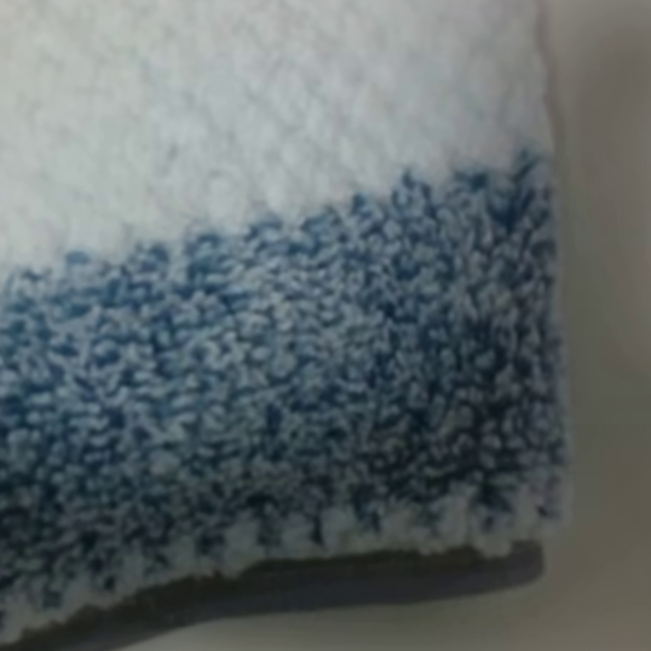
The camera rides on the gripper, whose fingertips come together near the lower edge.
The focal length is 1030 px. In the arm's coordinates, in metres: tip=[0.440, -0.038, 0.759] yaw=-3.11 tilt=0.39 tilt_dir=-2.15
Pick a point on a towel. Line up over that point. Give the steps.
Towel: at (113, 305)
Spot straight below the gripper: (199, 572)
Offset right in the picture ≈ -0.013 m
Offset up in the picture ≈ 0.039 m
Picture right, in the arm's axes = (cos(yaw), sin(yaw)) = (cos(-3.11), sin(-3.11)) = (-1.000, -0.032)
Picture up, in the arm's axes = (-sin(yaw), cos(yaw)) = (0.032, -1.000)
Move = offset right · picture right + offset up · picture up = -0.013 · (-1.000, -0.032) + 0.039 · (0.032, -1.000) = (0.014, -0.039) m
Goal = tip + move = (0.440, -0.038) + (0.014, -0.039) = (0.454, -0.077) m
Distance to move = √(0.014² + (-0.039)²) = 0.041 m
Lined up before the move (within 0.02 m)? 0.041 ≥ 0.02, so no
